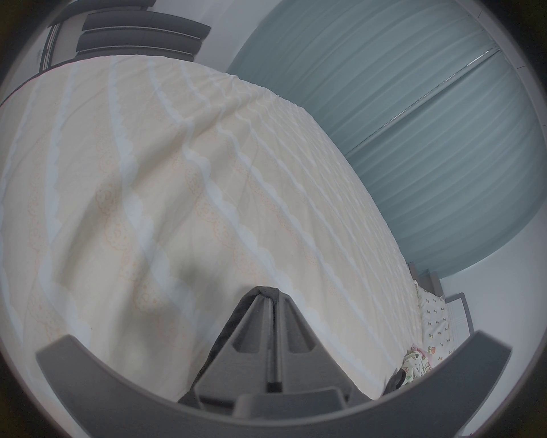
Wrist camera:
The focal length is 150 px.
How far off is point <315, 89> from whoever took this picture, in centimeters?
100 cm

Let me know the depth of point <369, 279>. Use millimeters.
282 mm

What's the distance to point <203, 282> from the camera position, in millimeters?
97 mm

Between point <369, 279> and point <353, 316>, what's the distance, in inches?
5 in

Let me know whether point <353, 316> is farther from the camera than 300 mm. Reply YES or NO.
NO

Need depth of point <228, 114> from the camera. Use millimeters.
218 mm

